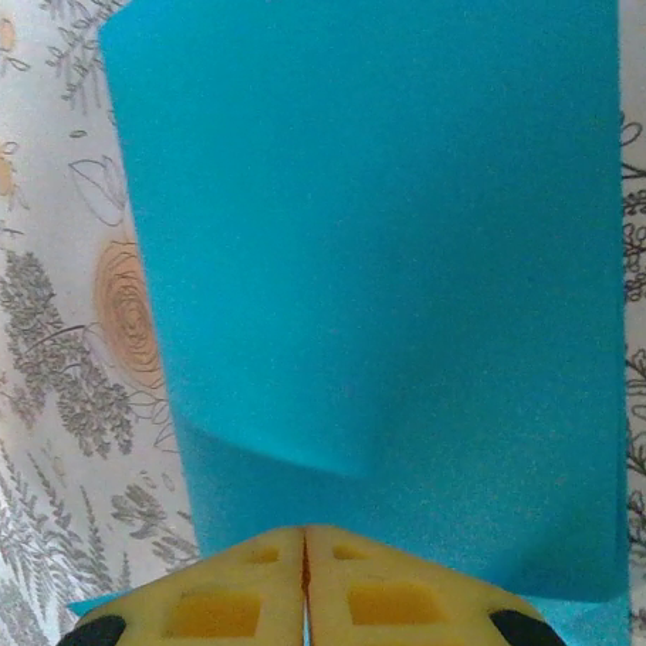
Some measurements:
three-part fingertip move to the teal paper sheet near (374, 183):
1 centimetre right, 6 centimetres up and 2 centimetres forward
